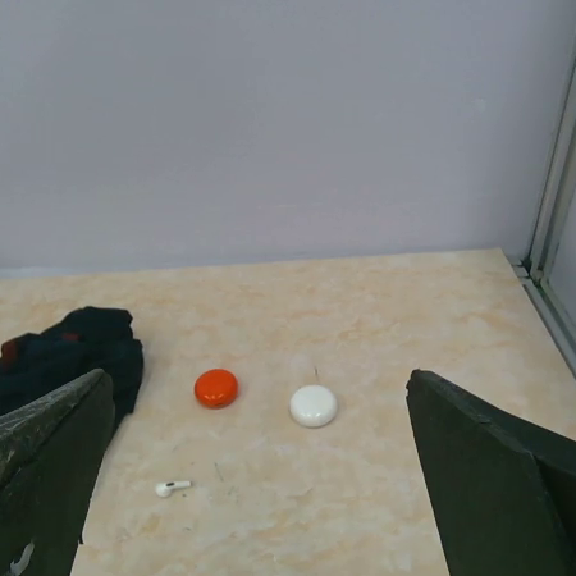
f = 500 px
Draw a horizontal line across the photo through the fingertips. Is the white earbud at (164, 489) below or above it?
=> Below
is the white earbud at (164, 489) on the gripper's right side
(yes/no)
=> No
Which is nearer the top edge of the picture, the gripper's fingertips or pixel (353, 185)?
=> Pixel (353, 185)
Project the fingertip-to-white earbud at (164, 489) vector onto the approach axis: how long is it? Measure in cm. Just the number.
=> 9.3
